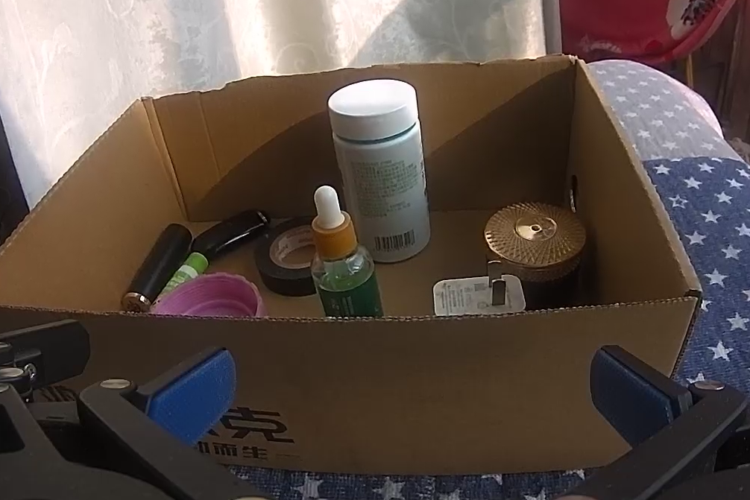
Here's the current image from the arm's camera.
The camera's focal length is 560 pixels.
**Compared with 0.9in, is the tall white bottle at 379,171 wider? Yes or no?**
Yes

**hey, in this photo is the gold-lidded jar at 534,250 on the left or right side of the green dropper bottle at 342,264?**
Right

**Is the white charger plug at 479,296 down or up from the tall white bottle at 379,171, going by the image?**
Down

**In the picture, would the green dropper bottle at 342,264 be moved right or left to get to the white charger plug at 479,296?**
Right

**Which way, left or right, should the tall white bottle at 379,171 be dragged across the image to reach the gold-lidded jar at 534,250?**
Right

**The location of the open cardboard box at 419,380: how do I move the white charger plug at 479,296 there, using the camera's left/right, up/down and forward/back?**
1.1in left; 0.7in down; 2.9in back

